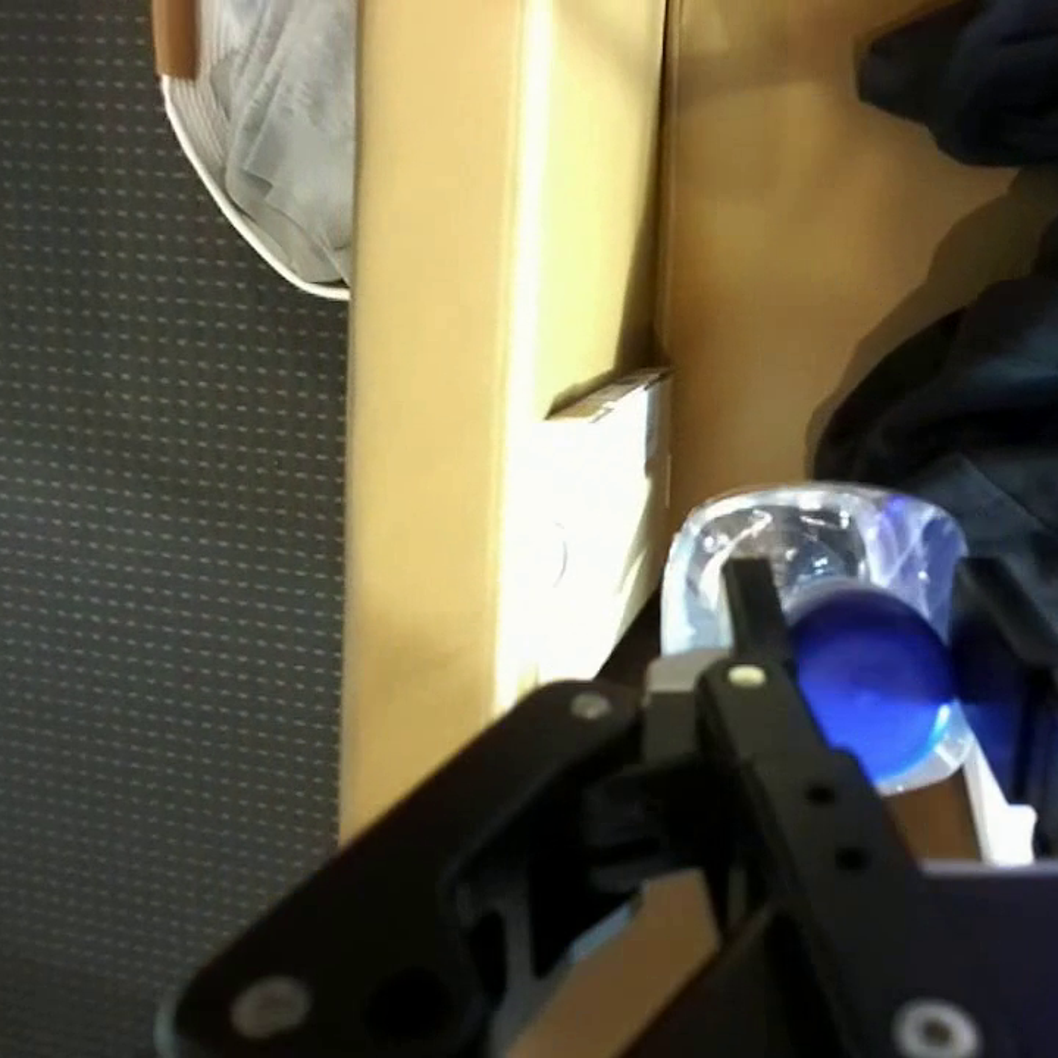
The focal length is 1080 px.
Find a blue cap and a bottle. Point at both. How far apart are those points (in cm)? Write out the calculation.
Blue cap: pixel (876, 678), depth ≈ 16.8 cm
Bottle: pixel (869, 600), depth ≈ 17.7 cm
Difference in the image plane ≈ 1.2 cm
Depth difference = 17.7 − 16.8 = 0.9 cm
Distance = √(difference in the image plane² + depth difference²) = √(1.2² + 0.9²) = 1.5 cm
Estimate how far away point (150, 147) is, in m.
1.310
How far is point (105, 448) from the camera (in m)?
1.405
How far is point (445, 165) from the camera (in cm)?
54.5
